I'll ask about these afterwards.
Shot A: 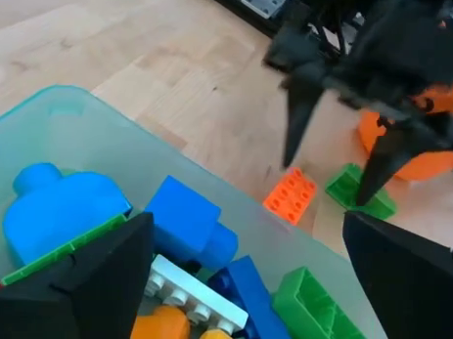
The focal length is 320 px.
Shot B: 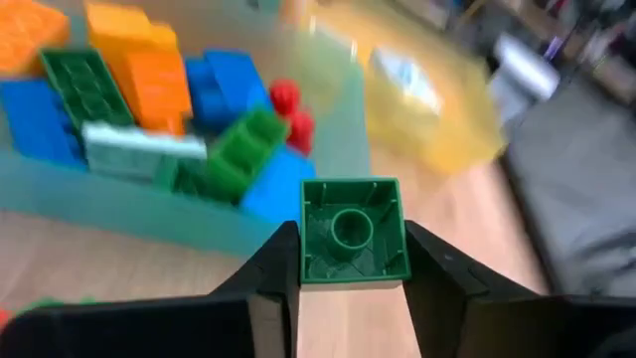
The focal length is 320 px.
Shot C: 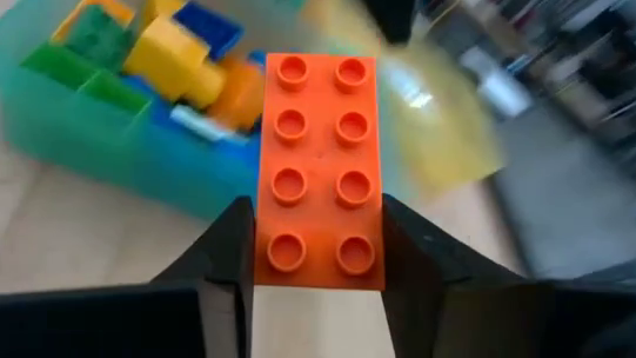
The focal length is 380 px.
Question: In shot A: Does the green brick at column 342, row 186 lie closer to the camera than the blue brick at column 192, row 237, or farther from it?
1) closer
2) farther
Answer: 2)

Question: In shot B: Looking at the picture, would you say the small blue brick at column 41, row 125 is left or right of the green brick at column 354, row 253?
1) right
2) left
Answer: 2)

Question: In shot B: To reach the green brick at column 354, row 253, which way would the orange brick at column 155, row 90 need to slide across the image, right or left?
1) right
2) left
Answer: 1)

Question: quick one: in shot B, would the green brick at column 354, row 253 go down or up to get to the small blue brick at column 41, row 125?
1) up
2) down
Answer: 1)

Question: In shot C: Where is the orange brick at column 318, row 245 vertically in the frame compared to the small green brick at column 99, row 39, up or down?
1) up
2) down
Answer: 2)

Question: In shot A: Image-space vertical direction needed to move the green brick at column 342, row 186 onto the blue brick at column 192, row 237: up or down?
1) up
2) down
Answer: 2)

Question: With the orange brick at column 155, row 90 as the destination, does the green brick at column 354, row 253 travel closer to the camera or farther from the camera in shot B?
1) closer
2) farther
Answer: 2)

